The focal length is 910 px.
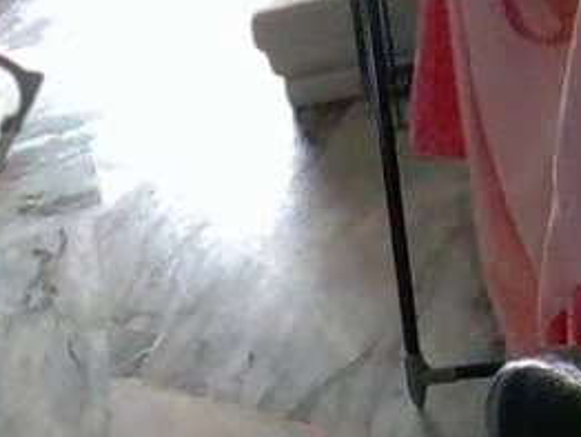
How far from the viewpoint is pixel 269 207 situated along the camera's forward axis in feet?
4.762

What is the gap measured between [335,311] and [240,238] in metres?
0.249

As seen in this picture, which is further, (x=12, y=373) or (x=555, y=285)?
(x=12, y=373)

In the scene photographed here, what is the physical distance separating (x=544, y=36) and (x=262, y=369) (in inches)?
28.94

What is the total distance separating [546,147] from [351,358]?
67.4 cm

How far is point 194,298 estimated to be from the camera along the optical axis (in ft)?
4.229

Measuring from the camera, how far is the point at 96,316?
1.296m

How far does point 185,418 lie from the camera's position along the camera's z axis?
1.088 meters

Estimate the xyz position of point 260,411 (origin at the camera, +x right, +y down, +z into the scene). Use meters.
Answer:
(-0.036, 0.235, 1.078)

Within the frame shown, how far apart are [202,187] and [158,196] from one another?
7.8 cm

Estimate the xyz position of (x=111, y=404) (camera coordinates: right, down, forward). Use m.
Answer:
(-0.231, 0.241, 1.130)

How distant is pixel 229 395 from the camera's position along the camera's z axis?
43.68 inches

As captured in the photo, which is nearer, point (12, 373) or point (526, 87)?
point (526, 87)

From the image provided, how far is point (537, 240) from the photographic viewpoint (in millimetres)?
504

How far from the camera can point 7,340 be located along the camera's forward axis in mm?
1290

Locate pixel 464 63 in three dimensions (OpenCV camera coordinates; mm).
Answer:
(93, -83, 521)

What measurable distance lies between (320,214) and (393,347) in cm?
33.1

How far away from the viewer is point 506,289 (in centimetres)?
54.9

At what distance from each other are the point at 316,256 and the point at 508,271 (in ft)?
2.575

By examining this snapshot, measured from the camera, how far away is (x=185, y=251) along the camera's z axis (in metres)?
1.390
